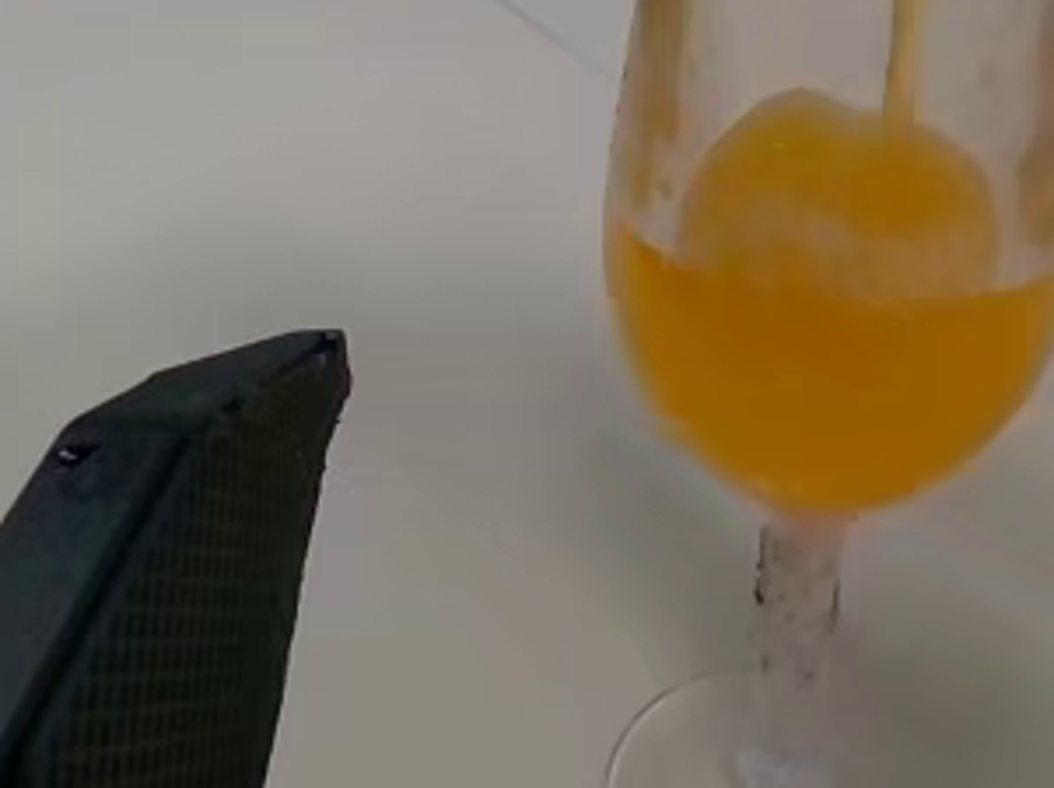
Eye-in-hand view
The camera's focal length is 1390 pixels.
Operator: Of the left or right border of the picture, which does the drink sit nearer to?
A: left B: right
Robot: B: right
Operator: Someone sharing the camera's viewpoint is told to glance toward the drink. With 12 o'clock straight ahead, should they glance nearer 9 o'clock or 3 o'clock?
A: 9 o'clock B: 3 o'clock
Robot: B: 3 o'clock
